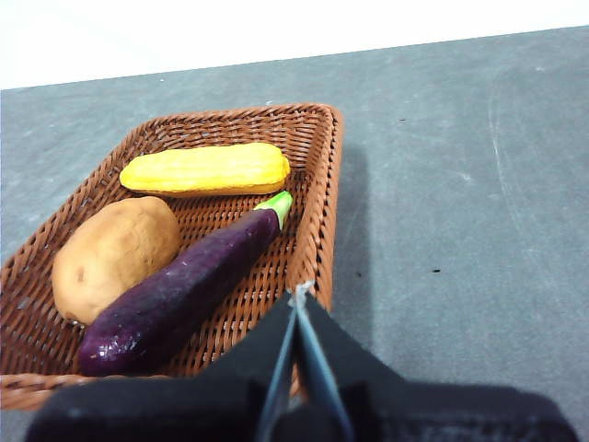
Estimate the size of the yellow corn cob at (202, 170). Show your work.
Actual size: about 13.2 cm
Opposite edges: (120, 173), (289, 167)
Size in pixels = sqrt((289 - 120)^2 + (173 - 167)^2) = 169 px
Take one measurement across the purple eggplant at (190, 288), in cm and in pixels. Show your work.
Actual size: about 3.7 cm
Opposite edges: (170, 264), (211, 313)
Size in pixels = sqrt((211 - 170)^2 + (313 - 264)^2) = 64 px
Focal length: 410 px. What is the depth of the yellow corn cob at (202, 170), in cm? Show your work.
Distance = focal length * actual size / size in pixels = 410 * 13.2 / 169 = 32.0 cm
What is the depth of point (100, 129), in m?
0.556
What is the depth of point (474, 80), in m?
0.521
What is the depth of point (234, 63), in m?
0.710
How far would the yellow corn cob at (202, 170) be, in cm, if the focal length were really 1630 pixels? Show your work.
Distance = focal length * actual size / size in pixels = 1630 * 13.2 / 169 = 127.3 cm
